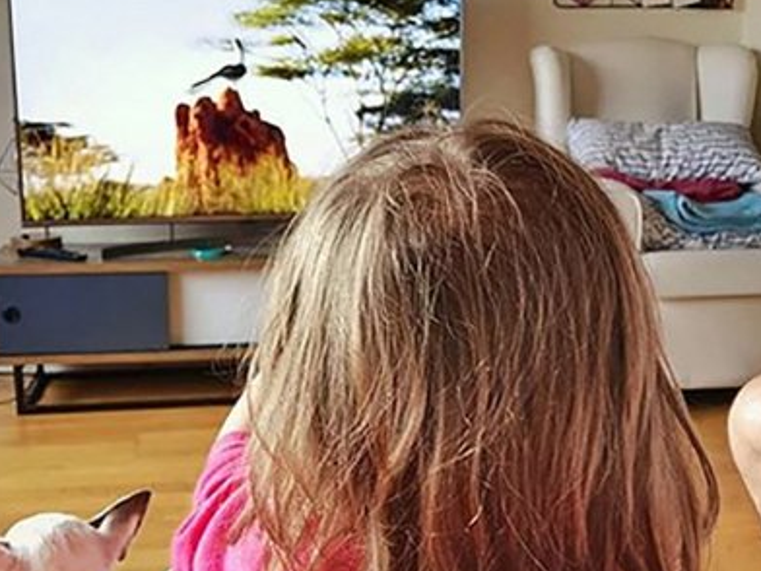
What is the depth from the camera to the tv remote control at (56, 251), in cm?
316.8
